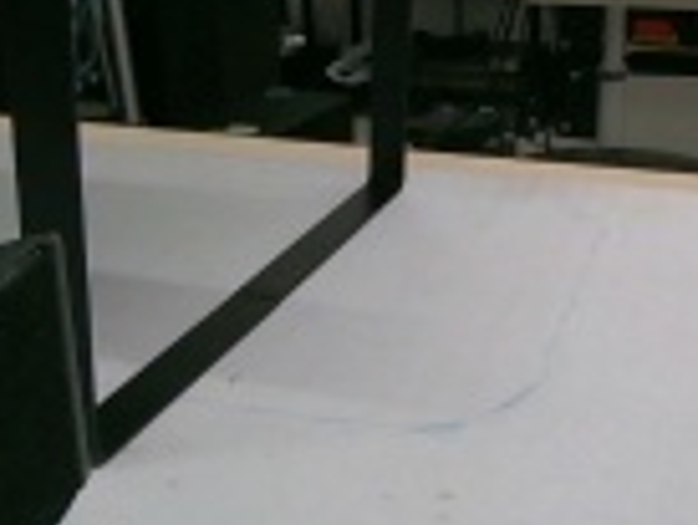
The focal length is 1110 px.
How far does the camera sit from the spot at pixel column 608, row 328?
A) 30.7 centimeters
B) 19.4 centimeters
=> A
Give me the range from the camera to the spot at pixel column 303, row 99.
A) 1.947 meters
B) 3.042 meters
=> A
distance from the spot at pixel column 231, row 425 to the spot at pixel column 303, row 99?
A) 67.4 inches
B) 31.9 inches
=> A
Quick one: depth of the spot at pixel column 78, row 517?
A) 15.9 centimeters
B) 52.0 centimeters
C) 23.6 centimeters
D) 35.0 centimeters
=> C
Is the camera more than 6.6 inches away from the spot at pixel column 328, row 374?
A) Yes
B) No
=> A
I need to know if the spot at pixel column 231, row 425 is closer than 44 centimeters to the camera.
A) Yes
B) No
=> A
